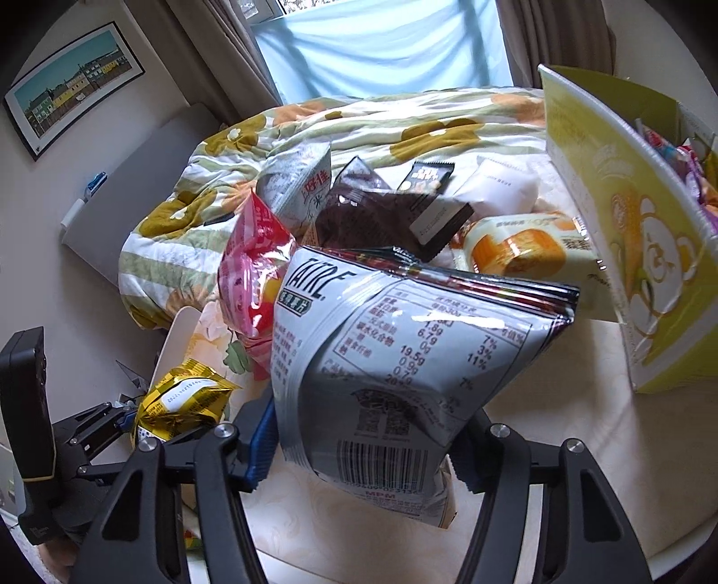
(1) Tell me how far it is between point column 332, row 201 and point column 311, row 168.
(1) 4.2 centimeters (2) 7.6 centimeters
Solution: (2) 7.6 centimeters
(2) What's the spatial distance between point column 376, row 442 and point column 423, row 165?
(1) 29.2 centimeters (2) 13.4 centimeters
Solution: (1) 29.2 centimeters
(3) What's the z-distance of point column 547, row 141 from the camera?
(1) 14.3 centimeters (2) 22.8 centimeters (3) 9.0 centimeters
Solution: (2) 22.8 centimeters
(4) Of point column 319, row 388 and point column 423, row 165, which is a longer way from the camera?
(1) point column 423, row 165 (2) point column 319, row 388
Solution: (1) point column 423, row 165
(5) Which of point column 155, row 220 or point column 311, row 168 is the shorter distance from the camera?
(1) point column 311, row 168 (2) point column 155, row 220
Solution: (1) point column 311, row 168
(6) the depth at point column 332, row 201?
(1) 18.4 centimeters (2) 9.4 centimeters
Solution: (1) 18.4 centimeters
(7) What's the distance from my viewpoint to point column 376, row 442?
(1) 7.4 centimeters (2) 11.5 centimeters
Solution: (1) 7.4 centimeters
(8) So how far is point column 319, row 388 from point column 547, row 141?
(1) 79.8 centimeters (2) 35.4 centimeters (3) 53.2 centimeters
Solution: (2) 35.4 centimeters
